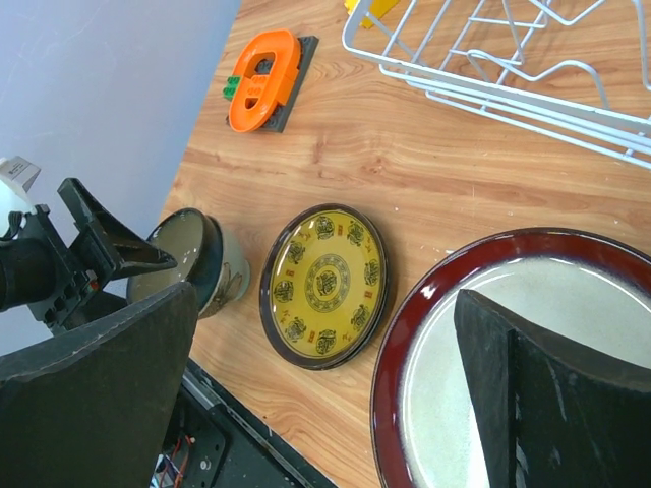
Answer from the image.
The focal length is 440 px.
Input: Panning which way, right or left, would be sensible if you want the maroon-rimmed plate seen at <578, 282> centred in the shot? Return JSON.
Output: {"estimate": "right"}
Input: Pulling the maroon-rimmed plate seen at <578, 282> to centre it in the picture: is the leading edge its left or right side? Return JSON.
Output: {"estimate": "left"}
